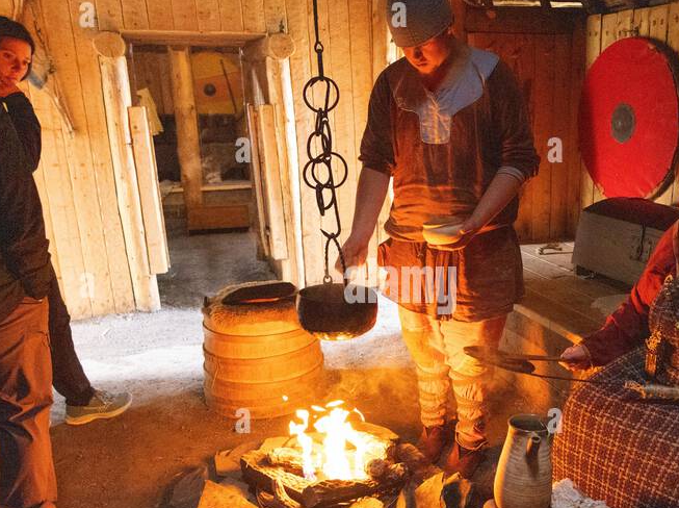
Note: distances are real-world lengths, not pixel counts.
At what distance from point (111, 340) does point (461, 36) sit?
4.67 m

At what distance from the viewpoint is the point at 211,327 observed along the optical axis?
16.0ft

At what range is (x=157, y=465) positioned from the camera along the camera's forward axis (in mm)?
4515

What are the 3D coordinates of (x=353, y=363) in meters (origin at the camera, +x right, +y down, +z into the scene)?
(0.14, 1.06, 6.08)

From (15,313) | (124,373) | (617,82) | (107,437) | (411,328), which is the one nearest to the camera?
(15,313)

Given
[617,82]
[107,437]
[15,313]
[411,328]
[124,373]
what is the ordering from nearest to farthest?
1. [15,313]
2. [411,328]
3. [107,437]
4. [124,373]
5. [617,82]

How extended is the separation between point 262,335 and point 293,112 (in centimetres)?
373

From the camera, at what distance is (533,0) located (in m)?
8.29

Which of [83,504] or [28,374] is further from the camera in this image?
[83,504]

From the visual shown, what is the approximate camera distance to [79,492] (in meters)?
4.23

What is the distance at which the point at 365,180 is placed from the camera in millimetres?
3980

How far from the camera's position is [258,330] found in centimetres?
476

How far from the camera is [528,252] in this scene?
7845 mm

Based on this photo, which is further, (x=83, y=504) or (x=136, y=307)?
(x=136, y=307)

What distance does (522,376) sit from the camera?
5322mm

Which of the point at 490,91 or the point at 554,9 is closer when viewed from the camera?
the point at 490,91

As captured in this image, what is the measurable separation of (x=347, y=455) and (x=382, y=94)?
2169mm

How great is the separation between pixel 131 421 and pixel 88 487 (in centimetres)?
93

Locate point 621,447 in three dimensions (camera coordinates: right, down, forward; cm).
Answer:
(124, 84, 265)

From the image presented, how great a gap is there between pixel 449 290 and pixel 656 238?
263cm

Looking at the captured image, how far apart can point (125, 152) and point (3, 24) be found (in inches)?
126

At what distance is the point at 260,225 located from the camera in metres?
8.88

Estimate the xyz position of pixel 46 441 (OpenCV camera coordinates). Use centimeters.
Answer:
(-151, 99, 342)
